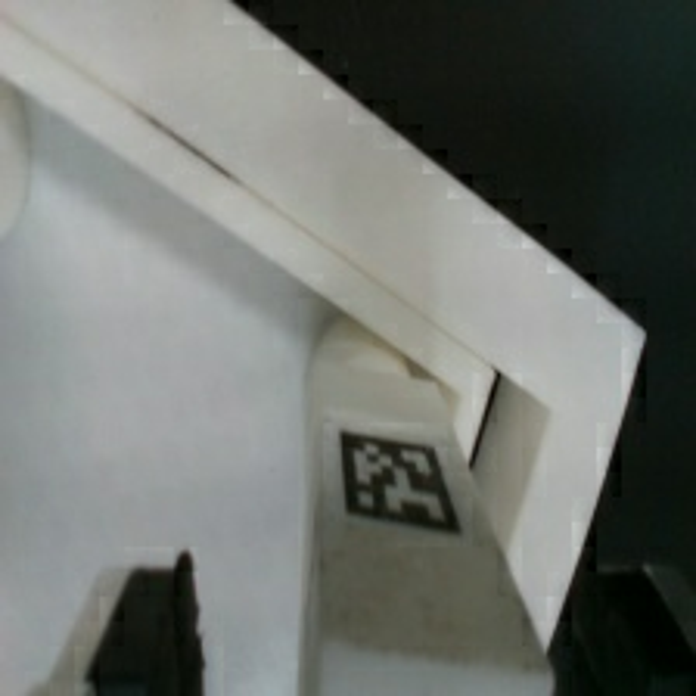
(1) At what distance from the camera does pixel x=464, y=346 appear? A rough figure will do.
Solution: 13 cm.
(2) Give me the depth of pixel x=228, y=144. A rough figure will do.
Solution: 12 cm.
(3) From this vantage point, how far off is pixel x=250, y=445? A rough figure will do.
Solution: 16 cm.
